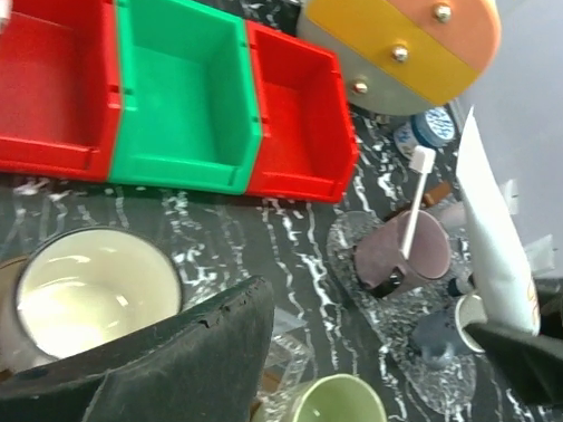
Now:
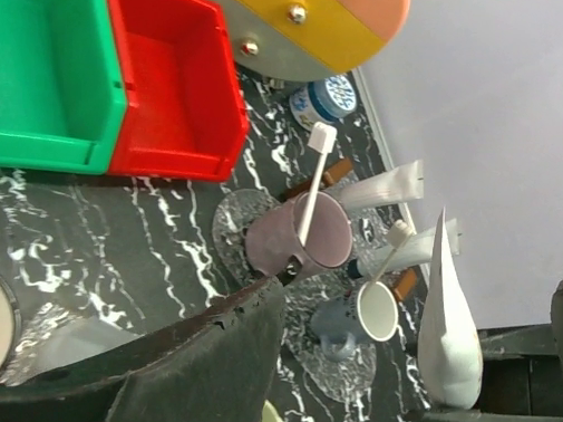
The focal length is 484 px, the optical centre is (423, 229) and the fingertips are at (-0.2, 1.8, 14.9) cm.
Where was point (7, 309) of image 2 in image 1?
[176, 286]
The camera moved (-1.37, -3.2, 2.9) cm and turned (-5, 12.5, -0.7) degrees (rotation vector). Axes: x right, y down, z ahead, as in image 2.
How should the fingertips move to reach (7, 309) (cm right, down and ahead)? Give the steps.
Same point in image 1: (176, 286)
Lens distortion: small
Without the rotation = (176, 286) rotated by (5, -12.5, 0.7) degrees = (25, 245)
Disparity in y = 245 - 309 = -64 px
Pixels from centre = 245 - 229 = 16 px
Depth = (focal length * move down - pixels from centre * move ahead) / disparity = (484 * (-3.2) - 16 * 2.9) / (-64) = (-1548.8 - 46.4) / (-64) = -1595.2 / (-64) = 24.9 cm
Right of the camera ≈ -21.8 cm
Down from the camera ≈ 4.2 cm
Offset = (right, down, depth) - fingertips = (-21.8, 4.2, 24.9) - (-0.2, 1.8, 14.9) = (-21.6, 2.4, 10.0) cm
Between the fingers? no
